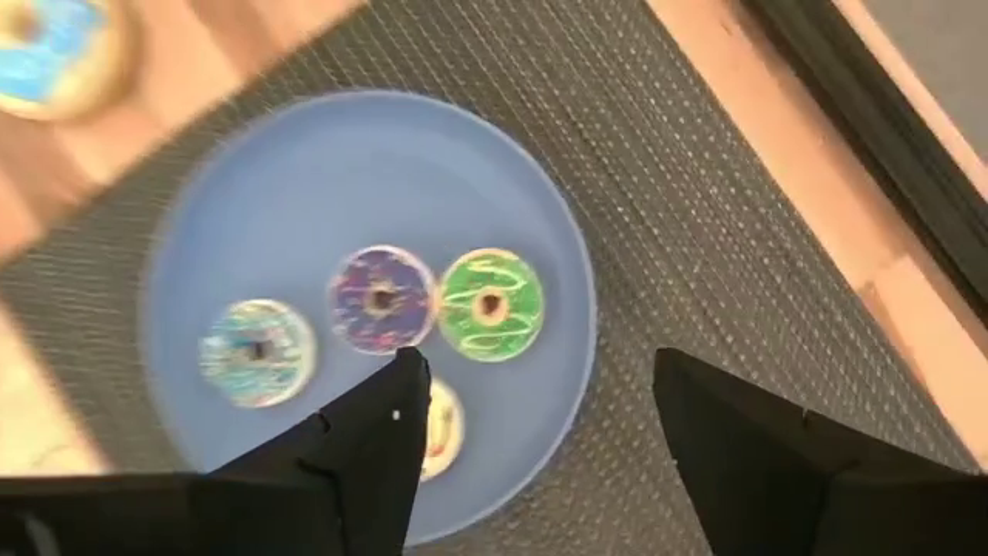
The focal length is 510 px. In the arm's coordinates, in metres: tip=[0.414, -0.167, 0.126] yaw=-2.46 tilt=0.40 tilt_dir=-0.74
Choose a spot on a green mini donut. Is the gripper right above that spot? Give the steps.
Green mini donut: pixel (491, 309)
Going straight down, the gripper lands at: (538, 338)
Error right in the image ≈ -0.020 m
Error up in the image ≈ 0.011 m
Image right, in the arm's axes = (cos(yaw), sin(yaw)) = (cos(-2.46), sin(-2.46)) = (-0.777, -0.630)
Image up, in the arm's axes = (-sin(yaw), cos(yaw)) = (0.630, -0.777)
Move = error right * image right + error up * image up = -0.020 * (-0.777, -0.630) + 0.011 * (0.630, -0.777) = (0.022, 0.004) m
New position = tip + move = (0.414, -0.167) + (0.022, 0.004) = (0.436, -0.163) m
Length of the move = sqrt(0.022^2 + 0.004^2) = 0.022 m
Lined up (within 0.02 m)? 0.022 >= 0.02, so no
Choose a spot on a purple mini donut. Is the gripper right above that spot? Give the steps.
Purple mini donut: pixel (382, 283)
Going straight down, the gripper lands at: (538, 338)
Error right in the image ≈ -0.066 m
Error up in the image ≈ 0.023 m
Image right, in the arm's axes = (cos(yaw), sin(yaw)) = (cos(-2.46), sin(-2.46)) = (-0.777, -0.630)
Image up, in the arm's axes = (-sin(yaw), cos(yaw)) = (0.630, -0.777)
Move = error right * image right + error up * image up = -0.066 * (-0.777, -0.630) + 0.023 * (0.630, -0.777) = (0.066, 0.024) m
New position = tip + move = (0.414, -0.167) + (0.066, 0.024) = (0.480, -0.143) m
Length of the move = sqrt(0.066^2 + 0.024^2) = 0.070 m
Lined up (within 0.02 m)? 0.070 >= 0.02, so no
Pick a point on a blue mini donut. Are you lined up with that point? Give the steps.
Blue mini donut: pixel (258, 345)
Going straight down, the gripper lands at: (538, 338)
Error right in the image ≈ -0.122 m
Error up in the image ≈ -0.005 m
Image right, in the arm's axes = (cos(yaw), sin(yaw)) = (cos(-2.46), sin(-2.46)) = (-0.777, -0.630)
Image up, in the arm's axes = (-sin(yaw), cos(yaw)) = (0.630, -0.777)
Move = error right * image right + error up * image up = -0.122 * (-0.777, -0.630) + (-0.005) * (0.630, -0.777) = (0.092, 0.081) m
New position = tip + move = (0.414, -0.167) + (0.092, 0.081) = (0.506, -0.086) m
Length of the move = sqrt(0.092^2 + 0.081^2) = 0.123 m
Lined up (within 0.02 m)? 0.123 >= 0.02, so no
